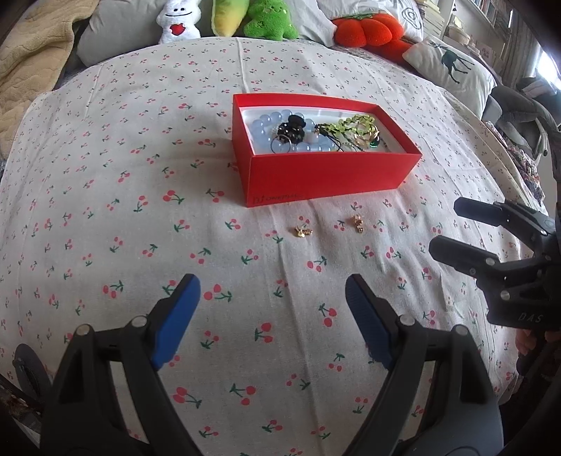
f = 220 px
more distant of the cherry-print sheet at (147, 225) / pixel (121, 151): pixel (121, 151)
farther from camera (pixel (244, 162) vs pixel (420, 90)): pixel (420, 90)
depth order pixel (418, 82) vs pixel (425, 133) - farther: pixel (418, 82)
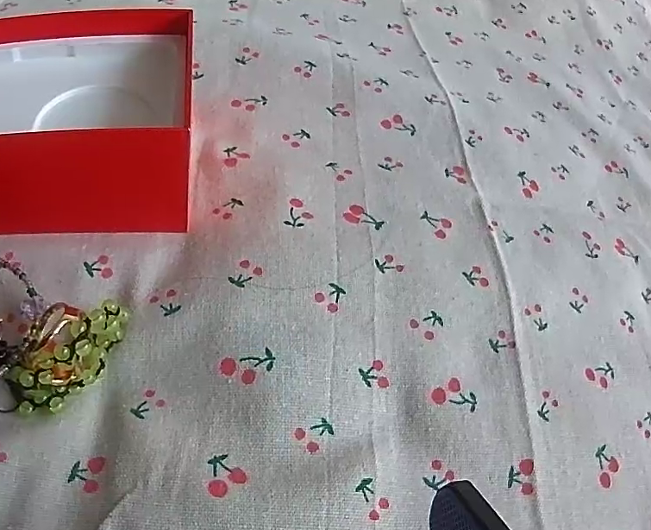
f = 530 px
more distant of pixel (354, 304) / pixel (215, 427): pixel (354, 304)
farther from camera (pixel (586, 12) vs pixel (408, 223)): pixel (586, 12)
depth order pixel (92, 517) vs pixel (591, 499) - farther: pixel (591, 499)
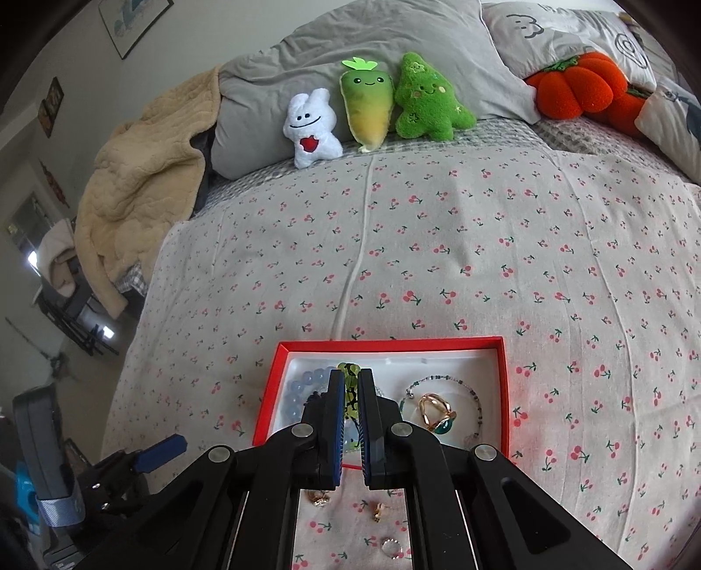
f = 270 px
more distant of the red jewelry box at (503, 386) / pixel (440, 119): pixel (440, 119)
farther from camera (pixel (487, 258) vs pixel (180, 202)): pixel (180, 202)
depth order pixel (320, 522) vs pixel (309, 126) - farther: pixel (309, 126)
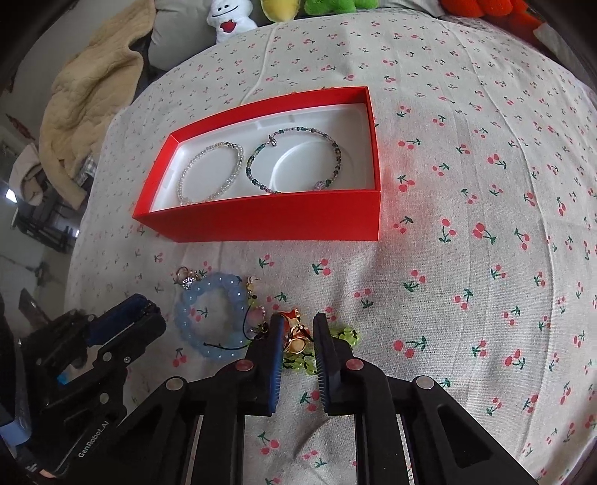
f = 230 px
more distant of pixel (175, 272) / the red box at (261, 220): pixel (175, 272)
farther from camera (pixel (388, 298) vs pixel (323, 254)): pixel (323, 254)
